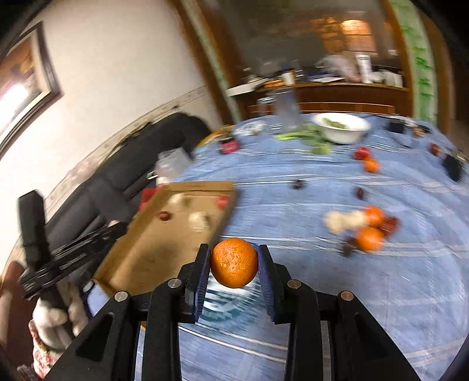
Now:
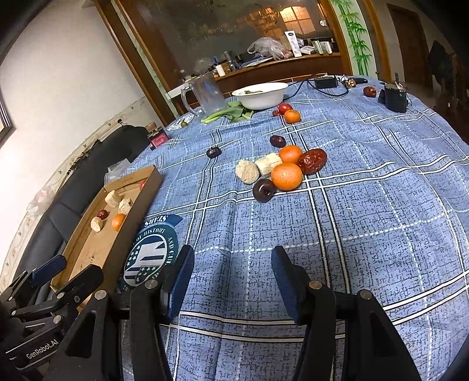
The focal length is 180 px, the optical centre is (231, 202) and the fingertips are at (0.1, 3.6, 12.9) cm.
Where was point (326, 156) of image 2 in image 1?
[398, 225]
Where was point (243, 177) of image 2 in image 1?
[330, 227]
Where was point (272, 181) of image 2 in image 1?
[357, 240]
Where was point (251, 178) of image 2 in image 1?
[336, 228]
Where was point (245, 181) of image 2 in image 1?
[331, 231]
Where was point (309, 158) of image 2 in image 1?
[386, 224]
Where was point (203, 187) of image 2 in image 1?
[288, 222]
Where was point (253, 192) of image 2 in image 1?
[340, 246]
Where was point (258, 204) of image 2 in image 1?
[343, 258]
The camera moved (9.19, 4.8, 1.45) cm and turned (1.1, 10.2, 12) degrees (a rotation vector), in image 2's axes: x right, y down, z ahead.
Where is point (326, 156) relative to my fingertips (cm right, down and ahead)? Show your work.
In image 1: (398, 225)
Lens distortion: large, but it has little effect on this depth
With the camera's turn undone = (398, 225) rotated by (-1.1, -10.2, -12) degrees = (348, 198)
Parallax in y = 198 - 156 = 42 px
Pixels from centre = 198 - 202 = -4 px
Depth = (focal length * move down - pixels from centre * move ahead) / parallax = (180 * 4.8 - (-4) * 1.45) / 42 = (864 - (-5.8)) / 42 = 869.8 / 42 = 20.7 cm
Right of the camera: about 12.4 cm
Down from the camera: about -5.9 cm
From the fingertips = (right, down, depth) - fingertips = (12.4, -5.9, 20.7) - (0.1, 3.6, 12.9) = (12.3, -9.5, 7.8) cm
Would the fingertips close on that exact spot? no
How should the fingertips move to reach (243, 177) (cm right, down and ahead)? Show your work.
In image 1: (330, 227)
Lens distortion: too large to triangulate
Estimated depth: about 23.1 cm
Right of the camera = (x - centre x) * depth / focal length = (243 - 231) * 23.1 / 180 = 1.5 cm
Down from the camera = (y - centre y) * depth / focal length = (177 - 202) * 23.1 / 180 = -3.2 cm
From the fingertips = (right, down, depth) - fingertips = (1.5, -3.2, 23.1) - (0.1, 3.6, 12.9) = (1.4, -6.8, 10.2) cm
Would the fingertips close on that exact spot? no
